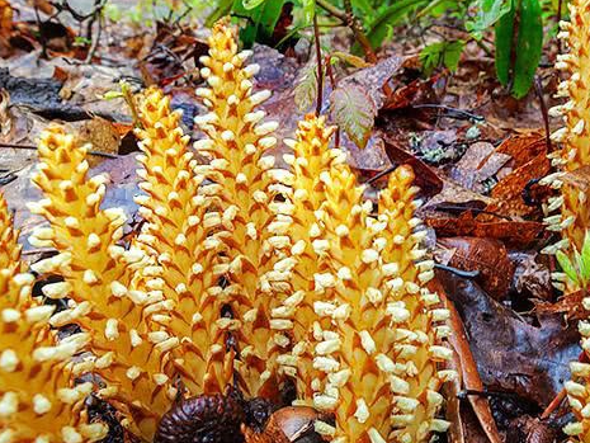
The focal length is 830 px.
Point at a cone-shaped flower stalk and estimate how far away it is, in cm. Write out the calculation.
Position in the image: (240, 197)
Edge pixels: (223, 20), (260, 392)
Size in the image = √((260 - 223)² + (392 - 20)²) = 374 px
True size ≈ 15.3 cm
Depth = focal length × true size / size in the image = 830 × 15.3 / 374 = 34.0 cm
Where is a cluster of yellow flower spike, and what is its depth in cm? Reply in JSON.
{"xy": [169, 302], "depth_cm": 31.9}
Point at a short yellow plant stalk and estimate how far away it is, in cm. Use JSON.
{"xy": [373, 345], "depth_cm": 28.4}
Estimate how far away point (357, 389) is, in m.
0.29
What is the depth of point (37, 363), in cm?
26.0
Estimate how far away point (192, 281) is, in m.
0.32
